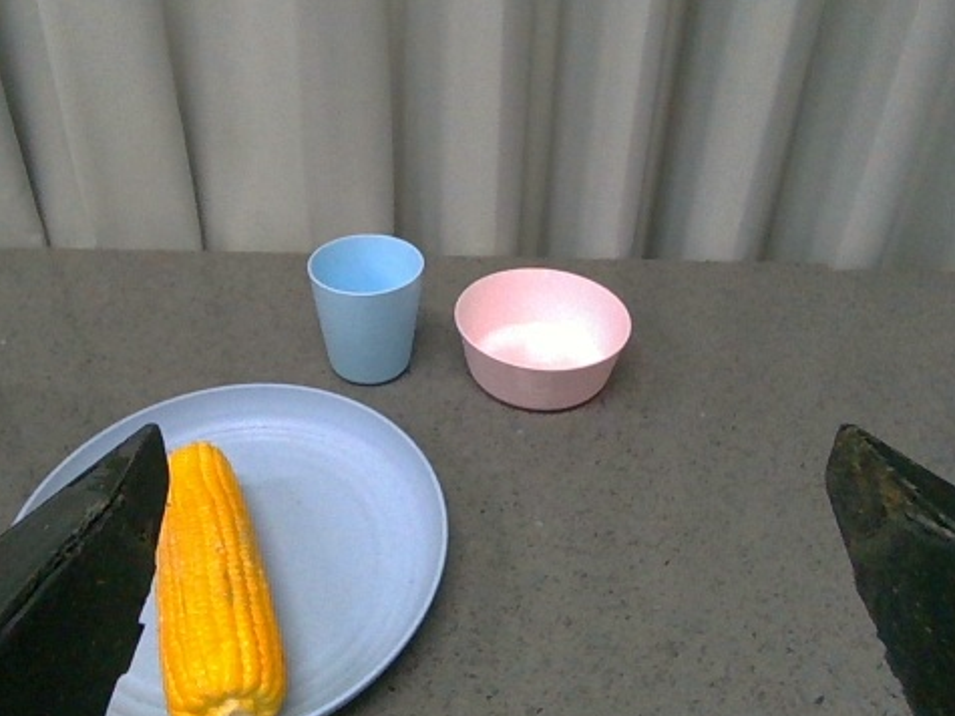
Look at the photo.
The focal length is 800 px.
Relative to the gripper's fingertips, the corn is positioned 9 centimetres left, 23 centimetres down and 14 centimetres forward.
